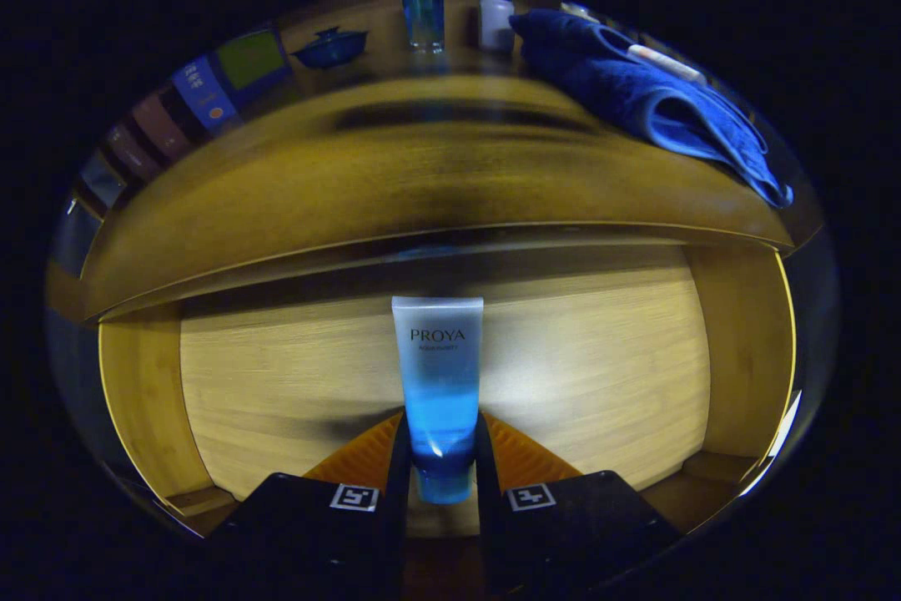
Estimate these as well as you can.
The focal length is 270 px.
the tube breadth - 3.2cm
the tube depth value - 10.8cm
